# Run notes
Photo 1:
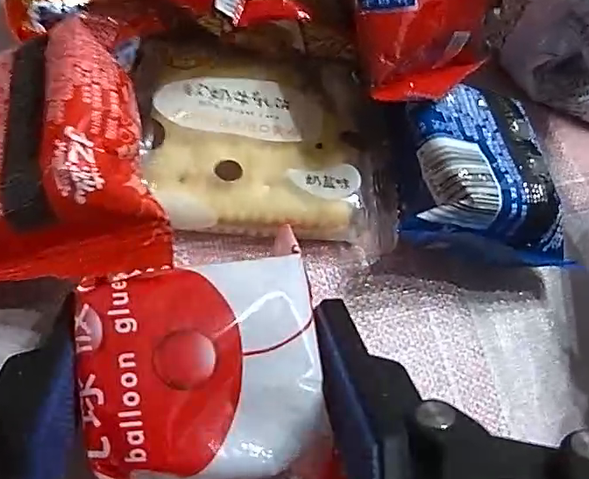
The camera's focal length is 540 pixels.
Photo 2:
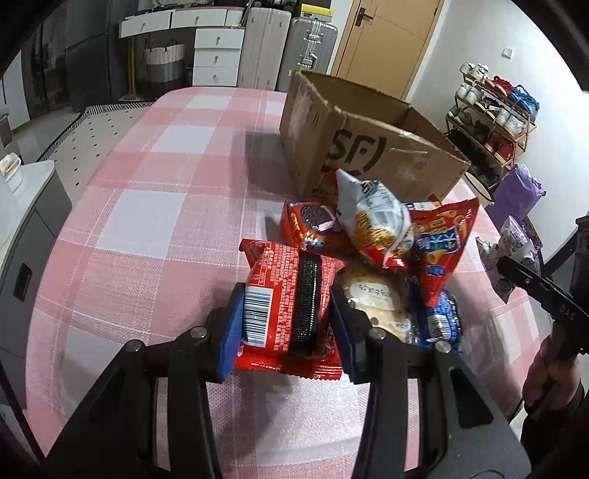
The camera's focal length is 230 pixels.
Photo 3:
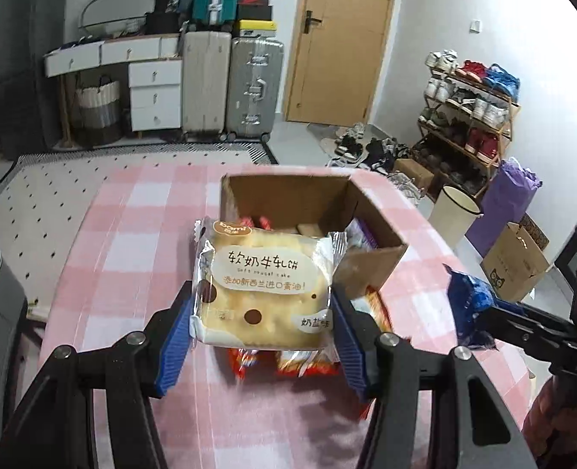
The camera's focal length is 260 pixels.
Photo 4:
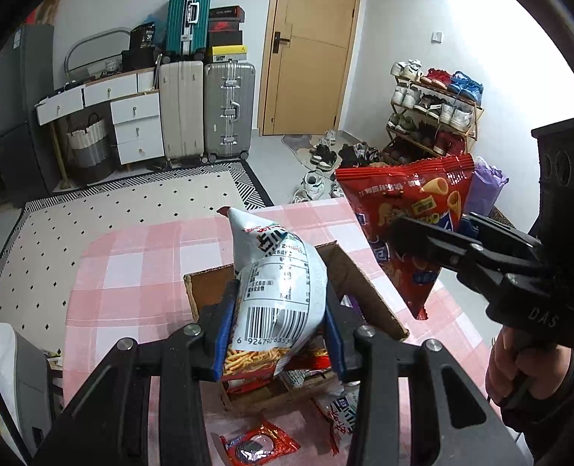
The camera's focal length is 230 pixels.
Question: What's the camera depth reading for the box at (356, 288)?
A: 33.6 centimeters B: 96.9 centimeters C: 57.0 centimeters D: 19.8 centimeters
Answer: A

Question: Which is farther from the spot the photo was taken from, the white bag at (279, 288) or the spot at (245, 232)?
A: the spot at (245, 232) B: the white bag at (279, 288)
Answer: A

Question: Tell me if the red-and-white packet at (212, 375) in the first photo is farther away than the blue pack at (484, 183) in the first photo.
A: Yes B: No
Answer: B

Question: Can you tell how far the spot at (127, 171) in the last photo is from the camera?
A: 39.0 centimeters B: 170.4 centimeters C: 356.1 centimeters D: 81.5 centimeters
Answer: B

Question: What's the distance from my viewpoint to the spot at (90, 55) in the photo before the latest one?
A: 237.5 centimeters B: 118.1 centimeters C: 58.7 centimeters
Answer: B

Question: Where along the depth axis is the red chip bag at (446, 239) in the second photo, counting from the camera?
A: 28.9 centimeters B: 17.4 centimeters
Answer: B

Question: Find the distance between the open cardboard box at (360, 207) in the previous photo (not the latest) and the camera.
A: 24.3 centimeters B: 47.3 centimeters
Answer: B

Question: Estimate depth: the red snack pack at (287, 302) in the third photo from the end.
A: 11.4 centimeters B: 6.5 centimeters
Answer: A

